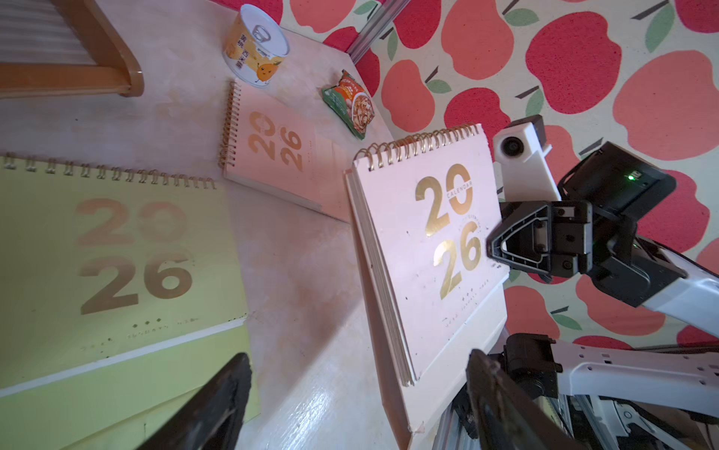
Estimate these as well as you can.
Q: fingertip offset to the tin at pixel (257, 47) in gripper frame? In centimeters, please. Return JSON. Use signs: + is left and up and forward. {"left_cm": 13.1, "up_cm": 12.9, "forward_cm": 33.8}
